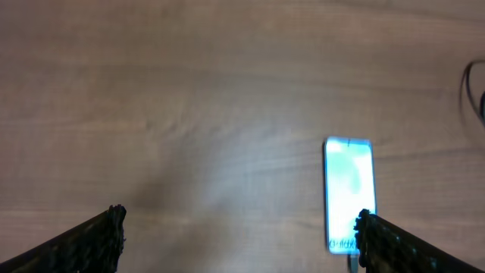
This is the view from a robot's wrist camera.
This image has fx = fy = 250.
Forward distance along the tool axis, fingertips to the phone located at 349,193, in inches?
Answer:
8.3
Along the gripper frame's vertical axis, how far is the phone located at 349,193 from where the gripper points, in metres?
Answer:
down 0.157
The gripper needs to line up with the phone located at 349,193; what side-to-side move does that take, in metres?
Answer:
right 0.154
